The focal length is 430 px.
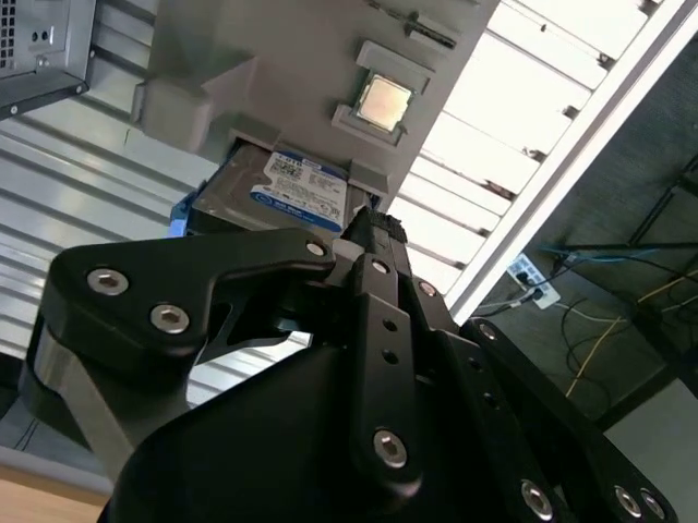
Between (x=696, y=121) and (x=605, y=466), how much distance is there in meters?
1.422

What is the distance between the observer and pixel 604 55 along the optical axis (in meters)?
0.318

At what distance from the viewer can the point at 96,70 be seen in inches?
13.10

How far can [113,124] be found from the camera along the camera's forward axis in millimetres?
355

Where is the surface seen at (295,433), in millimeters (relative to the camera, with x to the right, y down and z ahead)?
(-8, 28, 70)

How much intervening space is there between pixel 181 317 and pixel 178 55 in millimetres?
309

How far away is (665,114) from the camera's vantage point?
1.129 metres

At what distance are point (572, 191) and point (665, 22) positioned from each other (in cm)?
103.6

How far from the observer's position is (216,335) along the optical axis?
97mm

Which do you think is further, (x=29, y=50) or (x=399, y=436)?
(x=29, y=50)

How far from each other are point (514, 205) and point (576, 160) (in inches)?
2.36

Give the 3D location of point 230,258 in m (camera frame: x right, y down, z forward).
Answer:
(-0.026, 0.000, 0.097)

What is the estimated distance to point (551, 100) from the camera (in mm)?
335

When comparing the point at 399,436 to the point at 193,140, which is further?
the point at 193,140

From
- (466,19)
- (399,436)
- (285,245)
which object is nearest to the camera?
(399,436)

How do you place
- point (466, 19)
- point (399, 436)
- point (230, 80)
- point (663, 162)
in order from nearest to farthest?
1. point (399, 436)
2. point (230, 80)
3. point (466, 19)
4. point (663, 162)

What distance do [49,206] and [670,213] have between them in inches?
58.55

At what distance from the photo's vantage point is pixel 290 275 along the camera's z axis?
10.8 cm

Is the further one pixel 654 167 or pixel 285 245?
pixel 654 167

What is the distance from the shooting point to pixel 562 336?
1.512 m

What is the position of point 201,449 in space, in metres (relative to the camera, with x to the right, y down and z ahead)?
(-0.020, 0.027, 0.060)

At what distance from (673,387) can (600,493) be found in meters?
1.892

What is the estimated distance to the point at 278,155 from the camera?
32.0 centimetres
